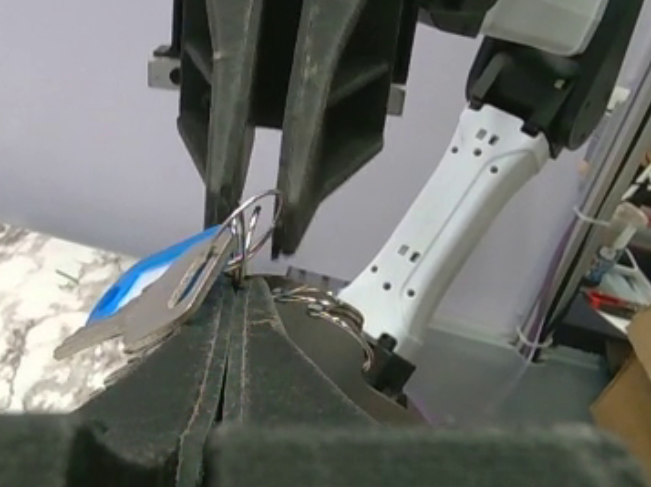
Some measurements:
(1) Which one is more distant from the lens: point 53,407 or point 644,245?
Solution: point 644,245
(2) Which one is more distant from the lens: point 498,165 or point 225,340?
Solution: point 498,165
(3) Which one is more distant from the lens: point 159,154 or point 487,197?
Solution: point 159,154
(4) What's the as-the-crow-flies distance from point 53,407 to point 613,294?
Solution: approximately 836 millimeters
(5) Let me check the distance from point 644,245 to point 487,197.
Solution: approximately 883 millimeters
